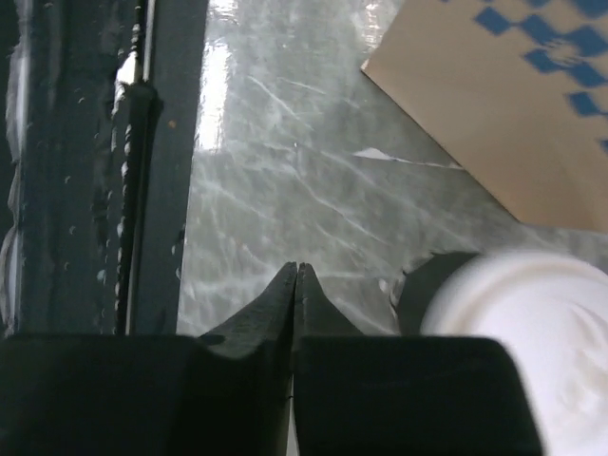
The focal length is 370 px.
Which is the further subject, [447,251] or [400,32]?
[447,251]

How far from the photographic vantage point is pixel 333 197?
0.245m

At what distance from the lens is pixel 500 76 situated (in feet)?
0.506

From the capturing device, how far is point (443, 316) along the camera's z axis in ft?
0.465

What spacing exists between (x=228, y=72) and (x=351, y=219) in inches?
4.83

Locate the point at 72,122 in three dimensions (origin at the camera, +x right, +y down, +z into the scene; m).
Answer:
(-0.148, -0.064, 0.229)

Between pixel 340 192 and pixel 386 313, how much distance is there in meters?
0.087

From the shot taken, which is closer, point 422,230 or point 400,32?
point 400,32

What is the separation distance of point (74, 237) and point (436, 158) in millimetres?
239

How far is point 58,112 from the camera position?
22.8cm

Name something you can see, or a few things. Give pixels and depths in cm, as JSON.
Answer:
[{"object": "coffee", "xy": [532, 323], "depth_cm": 13.6}, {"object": "table", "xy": [285, 142], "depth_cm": 24.1}, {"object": "bag", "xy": [503, 114], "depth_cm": 17.5}]

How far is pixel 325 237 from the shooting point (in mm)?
247

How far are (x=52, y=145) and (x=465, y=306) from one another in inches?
9.79

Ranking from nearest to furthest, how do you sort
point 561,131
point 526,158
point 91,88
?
point 561,131 → point 526,158 → point 91,88

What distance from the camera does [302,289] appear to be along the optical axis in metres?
0.113

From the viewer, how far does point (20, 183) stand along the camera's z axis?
0.228 metres

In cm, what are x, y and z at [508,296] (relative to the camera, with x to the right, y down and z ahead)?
(7.3, 2.6, 13.7)

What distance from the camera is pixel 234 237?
24.4 cm
